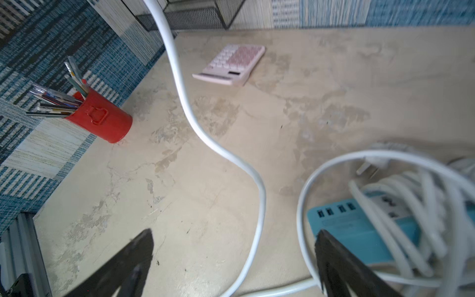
(1) So is the teal power strip at <360, 231> left of the fingers, or right of them?
Solution: Right.
(2) find the forward offset of the teal power strip at <360, 231> from the fingertips along the tool axis
Use mm.
Solution: About 41 mm.
